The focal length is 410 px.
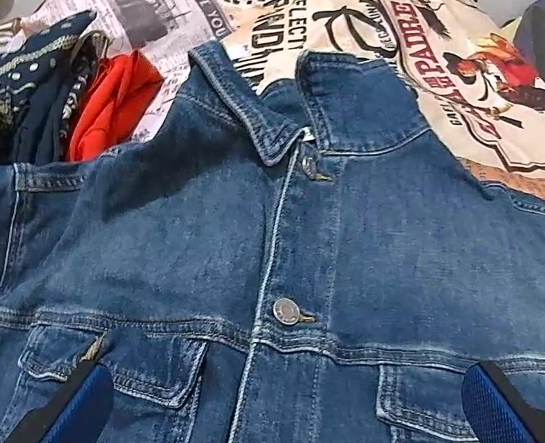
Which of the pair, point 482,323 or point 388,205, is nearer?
point 482,323

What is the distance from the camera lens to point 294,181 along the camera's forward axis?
262 mm

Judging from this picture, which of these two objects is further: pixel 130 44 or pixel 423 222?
pixel 130 44

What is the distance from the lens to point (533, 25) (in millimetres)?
1124

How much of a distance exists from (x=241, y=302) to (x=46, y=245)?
17.0cm

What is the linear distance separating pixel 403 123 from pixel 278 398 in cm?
21.7

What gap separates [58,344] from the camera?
0.216 metres

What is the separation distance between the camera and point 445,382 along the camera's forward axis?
0.197m

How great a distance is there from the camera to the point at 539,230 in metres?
0.268

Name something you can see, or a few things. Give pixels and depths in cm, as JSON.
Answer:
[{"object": "patterned bedspread", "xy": [431, 28], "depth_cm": 48.6}, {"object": "blue denim jacket", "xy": [297, 276], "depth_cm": 23.9}, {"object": "red garment", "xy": [109, 101], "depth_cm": 37.0}]

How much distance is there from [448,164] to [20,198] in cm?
32.2

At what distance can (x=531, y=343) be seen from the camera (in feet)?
0.686

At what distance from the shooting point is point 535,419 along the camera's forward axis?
72 mm

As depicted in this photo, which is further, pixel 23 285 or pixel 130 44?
pixel 130 44

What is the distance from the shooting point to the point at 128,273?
24.3 centimetres

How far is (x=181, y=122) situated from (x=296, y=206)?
92 millimetres

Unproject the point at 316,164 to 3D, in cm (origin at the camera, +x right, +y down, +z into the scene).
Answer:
(3.0, -3.9, 28.1)

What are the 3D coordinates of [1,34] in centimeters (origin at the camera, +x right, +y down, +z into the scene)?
(-70.4, -49.8, 82.5)
